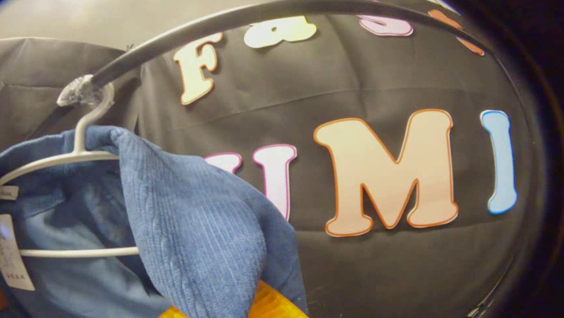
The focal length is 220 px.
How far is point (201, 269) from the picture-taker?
0.078 meters

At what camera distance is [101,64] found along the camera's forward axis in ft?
1.877

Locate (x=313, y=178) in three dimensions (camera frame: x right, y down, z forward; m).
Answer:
(0.076, 0.050, 0.501)

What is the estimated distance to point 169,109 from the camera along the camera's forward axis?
0.703 metres

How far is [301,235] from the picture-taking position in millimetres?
485

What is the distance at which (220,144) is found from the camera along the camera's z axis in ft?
2.000

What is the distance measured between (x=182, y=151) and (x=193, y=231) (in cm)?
64.3

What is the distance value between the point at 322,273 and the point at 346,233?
130mm

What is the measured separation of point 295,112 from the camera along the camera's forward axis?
1.757 ft

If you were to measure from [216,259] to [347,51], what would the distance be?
23.91 inches

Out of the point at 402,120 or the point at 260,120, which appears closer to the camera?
the point at 402,120

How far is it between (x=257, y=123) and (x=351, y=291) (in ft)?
1.864

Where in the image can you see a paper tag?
(6, 250)

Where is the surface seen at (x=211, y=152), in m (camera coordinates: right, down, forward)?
(-0.217, -0.026, 0.617)

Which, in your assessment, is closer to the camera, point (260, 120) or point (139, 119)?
point (260, 120)

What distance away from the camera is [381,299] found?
376 millimetres

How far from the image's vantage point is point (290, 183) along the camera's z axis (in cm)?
52.2

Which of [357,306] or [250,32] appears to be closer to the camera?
[357,306]
